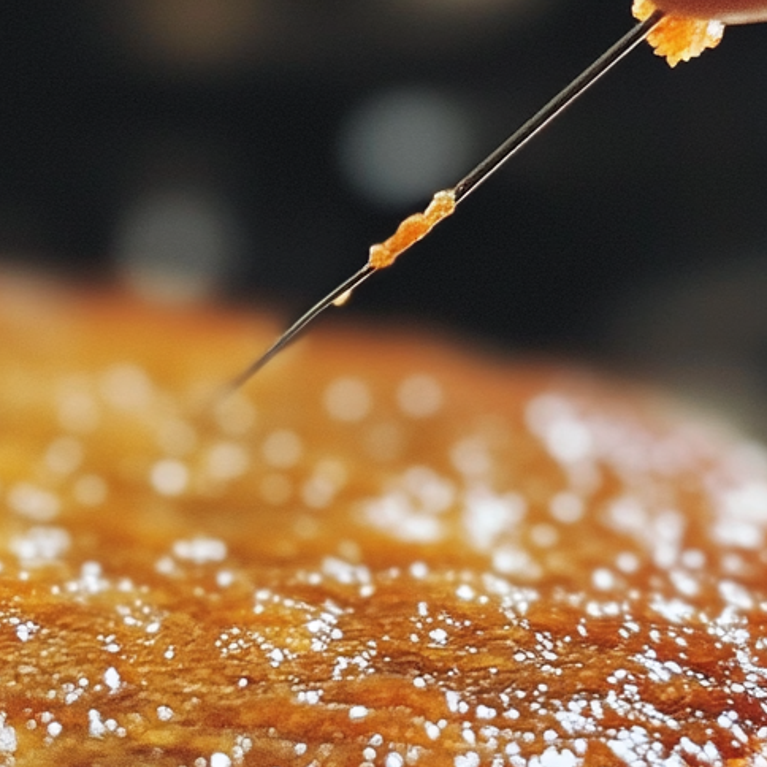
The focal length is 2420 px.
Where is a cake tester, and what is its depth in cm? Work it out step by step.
Location: (449, 198)
Endpoints: (230, 384), (707, 19)
Size in the image = sqrt((707 - 230)**2 + (384 - 19)**2) = 601 px
Real size ~ 5.0 cm
Depth = focal length * real size / size in the image = 2420 * 5.0 / 601 = 20.1 cm
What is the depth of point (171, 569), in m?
0.22
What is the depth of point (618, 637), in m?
0.20
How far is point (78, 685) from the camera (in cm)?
19.3
